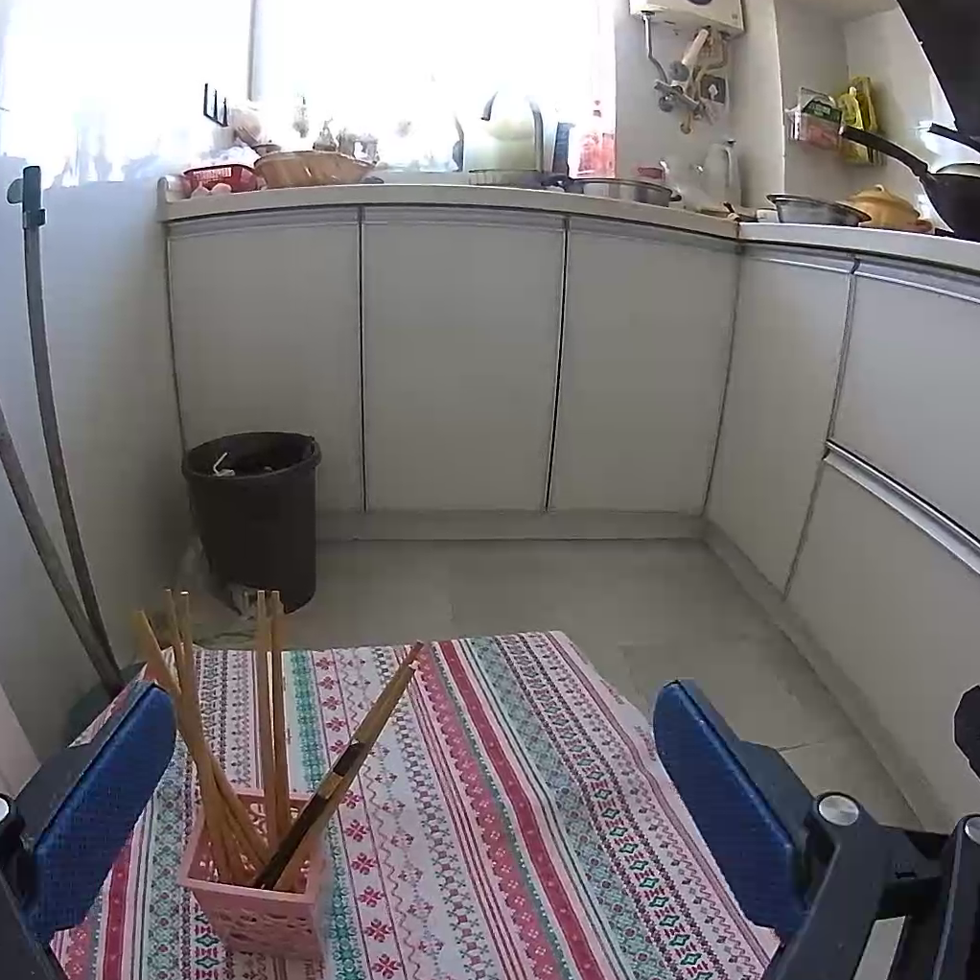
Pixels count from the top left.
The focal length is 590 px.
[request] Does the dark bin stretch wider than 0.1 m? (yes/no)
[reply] Yes
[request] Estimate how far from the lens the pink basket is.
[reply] 0.276 m
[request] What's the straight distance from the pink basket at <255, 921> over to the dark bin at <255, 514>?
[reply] 0.764 m
